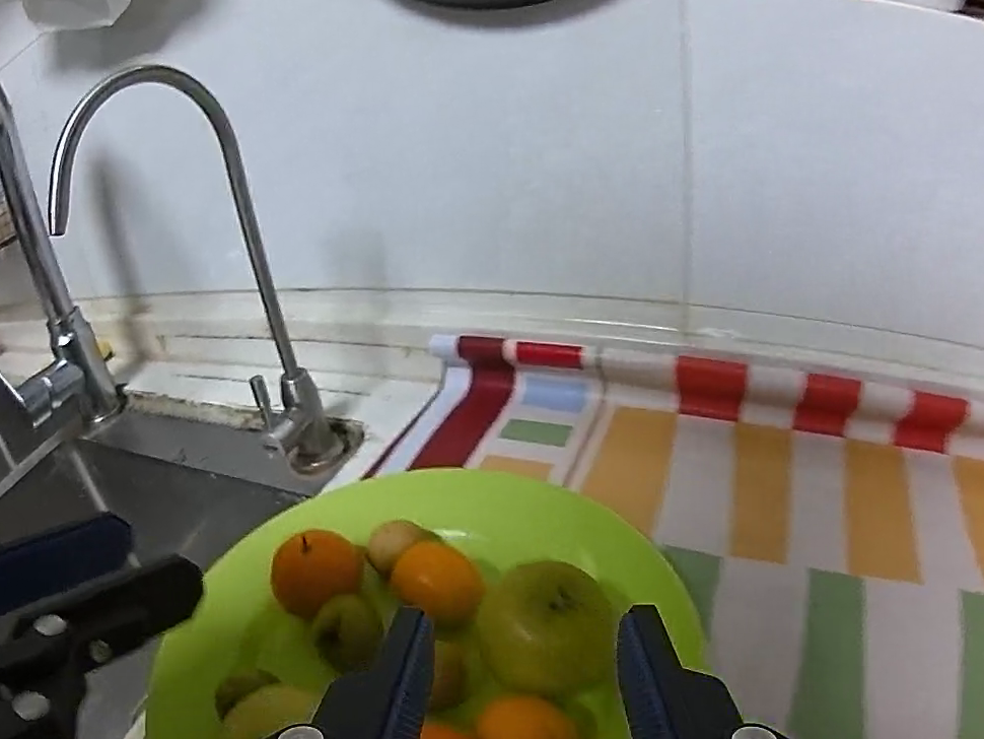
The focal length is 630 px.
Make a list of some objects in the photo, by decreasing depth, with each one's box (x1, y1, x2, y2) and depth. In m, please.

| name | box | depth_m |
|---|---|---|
| chrome faucet | [49, 64, 346, 471] | 0.365 |
| orange fruit | [270, 529, 363, 620] | 0.240 |
| orange fruit | [390, 539, 484, 626] | 0.239 |
| green apple | [310, 594, 384, 672] | 0.228 |
| green apple | [477, 560, 617, 696] | 0.198 |

